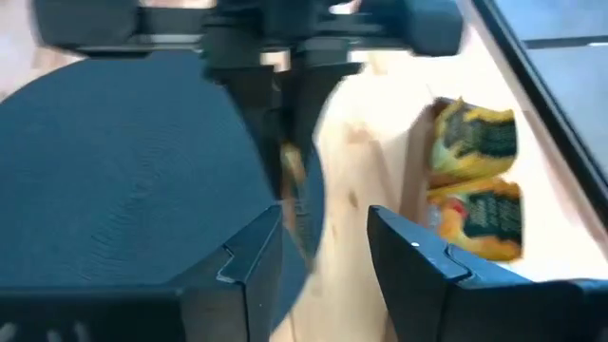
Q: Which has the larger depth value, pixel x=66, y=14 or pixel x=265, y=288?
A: Pixel x=66, y=14
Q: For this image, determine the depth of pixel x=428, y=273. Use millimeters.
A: 68 mm
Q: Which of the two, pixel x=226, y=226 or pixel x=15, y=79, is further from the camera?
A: Pixel x=15, y=79
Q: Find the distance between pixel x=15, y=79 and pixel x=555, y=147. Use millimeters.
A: 652 mm
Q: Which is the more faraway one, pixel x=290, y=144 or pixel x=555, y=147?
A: Pixel x=555, y=147
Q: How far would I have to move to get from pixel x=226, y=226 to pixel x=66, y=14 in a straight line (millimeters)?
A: 225 mm
